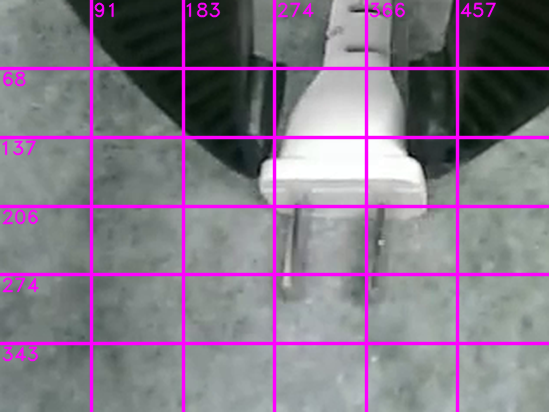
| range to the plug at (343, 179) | 12.0 centimetres. |
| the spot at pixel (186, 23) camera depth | 10.0 centimetres. |
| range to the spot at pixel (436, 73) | 11.8 centimetres. |
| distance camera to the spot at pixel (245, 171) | 13.3 centimetres. |
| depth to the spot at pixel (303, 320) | 12.7 centimetres. |
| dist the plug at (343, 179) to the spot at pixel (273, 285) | 2.3 centimetres. |
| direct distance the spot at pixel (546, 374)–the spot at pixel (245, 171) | 5.8 centimetres. |
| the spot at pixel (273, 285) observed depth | 13.1 centimetres. |
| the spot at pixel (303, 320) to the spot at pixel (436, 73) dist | 4.4 centimetres. |
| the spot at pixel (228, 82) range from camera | 11.0 centimetres. |
